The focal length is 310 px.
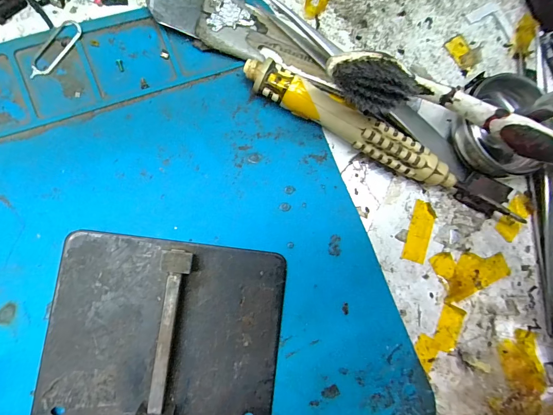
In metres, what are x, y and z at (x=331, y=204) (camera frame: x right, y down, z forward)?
(0.022, -0.001, 0.125)

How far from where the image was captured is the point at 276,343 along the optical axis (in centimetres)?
11.3

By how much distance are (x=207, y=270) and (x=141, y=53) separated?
8.8 cm

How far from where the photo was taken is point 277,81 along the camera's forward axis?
0.115 metres

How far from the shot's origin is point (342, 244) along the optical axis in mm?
123

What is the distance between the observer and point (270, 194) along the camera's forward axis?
0.122 m

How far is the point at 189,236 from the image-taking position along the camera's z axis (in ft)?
0.375

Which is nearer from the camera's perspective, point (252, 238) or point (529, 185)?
point (252, 238)

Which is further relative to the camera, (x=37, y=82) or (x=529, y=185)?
(x=529, y=185)

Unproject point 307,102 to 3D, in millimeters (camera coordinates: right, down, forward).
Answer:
(11, -39, 118)

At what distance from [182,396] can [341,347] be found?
0.061 metres

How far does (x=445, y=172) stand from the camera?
124 mm

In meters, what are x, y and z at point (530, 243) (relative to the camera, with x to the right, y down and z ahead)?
(0.110, 0.016, 0.139)

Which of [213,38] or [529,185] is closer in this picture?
[213,38]

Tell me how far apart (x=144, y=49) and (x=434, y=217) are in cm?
13.6

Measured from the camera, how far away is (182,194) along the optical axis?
0.116 m

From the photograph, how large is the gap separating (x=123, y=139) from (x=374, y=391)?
0.442 ft

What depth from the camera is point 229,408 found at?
0.106 metres

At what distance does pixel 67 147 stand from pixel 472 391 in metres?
0.183

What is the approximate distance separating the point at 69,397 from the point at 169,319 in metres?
0.042

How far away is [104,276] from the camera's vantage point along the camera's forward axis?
0.104 m
